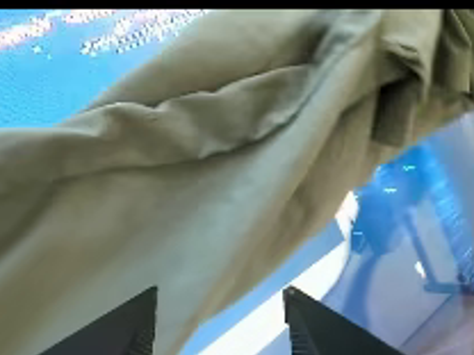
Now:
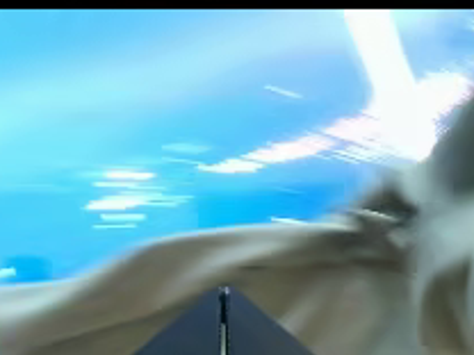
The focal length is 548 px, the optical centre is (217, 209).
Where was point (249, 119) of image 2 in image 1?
out of view
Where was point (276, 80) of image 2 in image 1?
out of view
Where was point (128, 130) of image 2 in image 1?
out of view
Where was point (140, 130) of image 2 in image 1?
out of view
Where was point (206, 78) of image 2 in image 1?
out of view
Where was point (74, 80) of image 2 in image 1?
out of view
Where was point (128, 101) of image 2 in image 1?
out of view
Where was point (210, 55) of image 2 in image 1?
out of view
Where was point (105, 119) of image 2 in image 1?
out of view
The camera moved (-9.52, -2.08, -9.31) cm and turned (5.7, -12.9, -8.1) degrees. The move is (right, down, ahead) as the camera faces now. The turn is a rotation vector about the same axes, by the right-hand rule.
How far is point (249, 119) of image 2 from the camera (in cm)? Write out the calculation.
Same point in image 1: out of view, so can't triangulate
Depth by eye ≈ 36.0 cm
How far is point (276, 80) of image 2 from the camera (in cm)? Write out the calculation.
Same point in image 1: out of view, so can't triangulate
Depth by eye ≈ 36.9 cm
